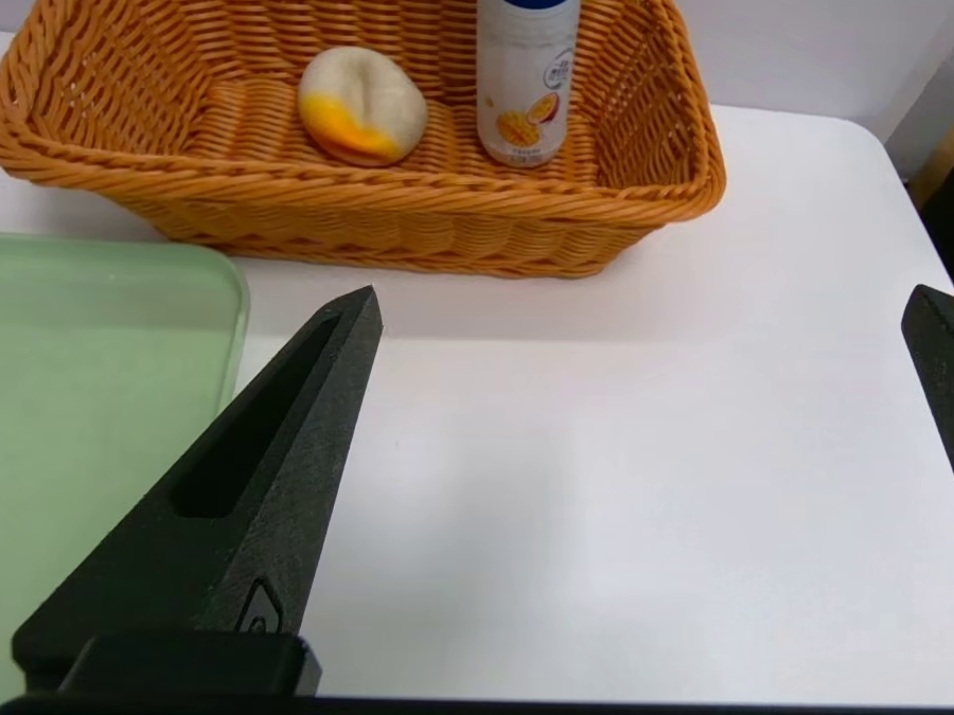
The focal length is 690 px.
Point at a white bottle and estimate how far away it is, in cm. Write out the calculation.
Pixel: (506, 93)
Edges: (477, 54), (574, 61)
Apparent span = √((574 - 477)² + (61 - 54)²) = 97 px
Real span ≈ 4.8 cm
Depth = focal length · real span / apparent span = 690 · 4.8 / 97 = 34.1 cm
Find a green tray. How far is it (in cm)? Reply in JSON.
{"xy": [72, 337], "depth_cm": 29.7}
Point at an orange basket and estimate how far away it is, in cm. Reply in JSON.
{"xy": [138, 102], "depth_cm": 33.1}
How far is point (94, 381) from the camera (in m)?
0.288
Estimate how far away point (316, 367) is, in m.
0.103
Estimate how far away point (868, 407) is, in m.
0.362
